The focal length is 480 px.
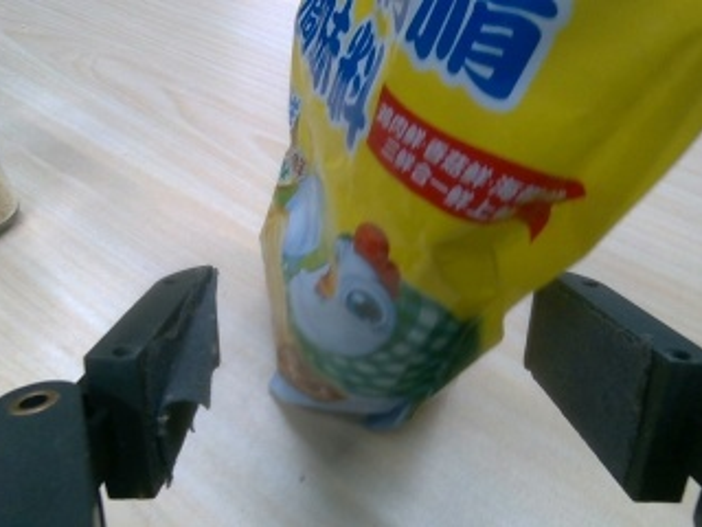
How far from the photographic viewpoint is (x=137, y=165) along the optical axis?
25.6 cm

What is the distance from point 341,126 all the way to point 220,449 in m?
0.12

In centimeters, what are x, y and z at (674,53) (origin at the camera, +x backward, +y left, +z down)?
(-6.0, -4.0, -2.6)

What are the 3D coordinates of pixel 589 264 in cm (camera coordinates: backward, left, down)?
(-23.5, -11.4, 0.1)

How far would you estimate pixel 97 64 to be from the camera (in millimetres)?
328

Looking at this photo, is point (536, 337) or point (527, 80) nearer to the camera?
point (527, 80)

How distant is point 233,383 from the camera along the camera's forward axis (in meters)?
0.18

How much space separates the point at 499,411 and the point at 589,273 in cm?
9.2

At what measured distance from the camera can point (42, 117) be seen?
28.0cm

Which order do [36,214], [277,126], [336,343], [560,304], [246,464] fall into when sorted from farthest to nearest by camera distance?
1. [277,126]
2. [36,214]
3. [246,464]
4. [336,343]
5. [560,304]

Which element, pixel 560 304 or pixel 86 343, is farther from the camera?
pixel 86 343

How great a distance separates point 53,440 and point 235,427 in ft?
0.38

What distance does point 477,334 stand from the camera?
0.10 metres

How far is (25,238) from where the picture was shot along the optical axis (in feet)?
0.70

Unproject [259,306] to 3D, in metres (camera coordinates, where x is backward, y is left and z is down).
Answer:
(-0.200, 0.039, 0.018)

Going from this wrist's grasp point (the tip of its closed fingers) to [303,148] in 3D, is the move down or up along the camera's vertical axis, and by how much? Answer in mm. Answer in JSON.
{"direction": "up", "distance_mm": 38}

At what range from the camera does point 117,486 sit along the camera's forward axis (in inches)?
2.67

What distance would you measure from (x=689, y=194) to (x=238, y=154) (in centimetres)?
26.0

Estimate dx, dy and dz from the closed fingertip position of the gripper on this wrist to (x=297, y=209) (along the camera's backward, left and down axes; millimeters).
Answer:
(-27, 19, -22)

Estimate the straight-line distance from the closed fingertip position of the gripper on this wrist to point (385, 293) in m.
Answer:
0.01

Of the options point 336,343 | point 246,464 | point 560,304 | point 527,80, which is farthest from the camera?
point 246,464

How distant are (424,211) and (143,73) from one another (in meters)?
0.31

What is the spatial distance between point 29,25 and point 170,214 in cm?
26.4

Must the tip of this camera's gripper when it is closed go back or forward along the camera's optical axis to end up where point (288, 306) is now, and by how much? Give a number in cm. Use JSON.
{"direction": "forward", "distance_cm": 2.6}

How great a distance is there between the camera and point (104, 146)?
0.872 ft

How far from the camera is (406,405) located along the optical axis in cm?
13.8

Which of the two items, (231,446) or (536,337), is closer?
(536,337)
